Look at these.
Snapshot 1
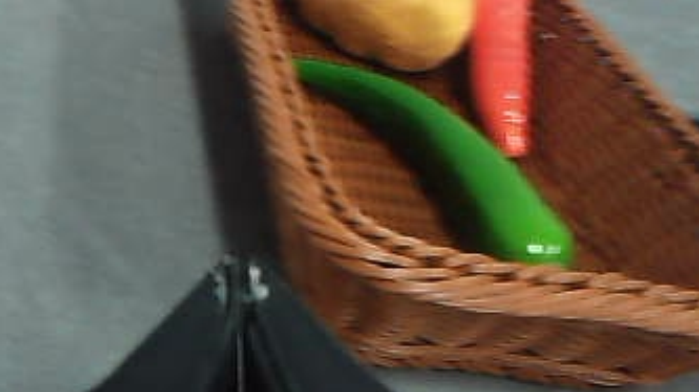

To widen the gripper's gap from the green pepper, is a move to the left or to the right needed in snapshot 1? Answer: left
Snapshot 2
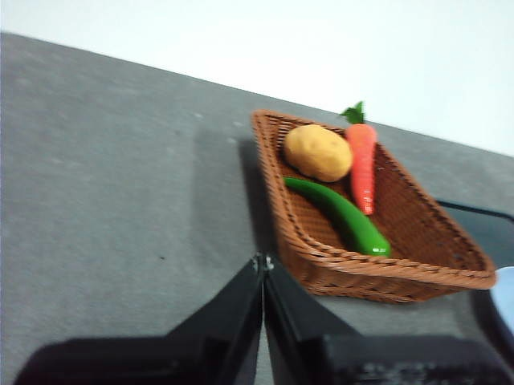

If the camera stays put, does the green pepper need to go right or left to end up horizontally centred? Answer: left
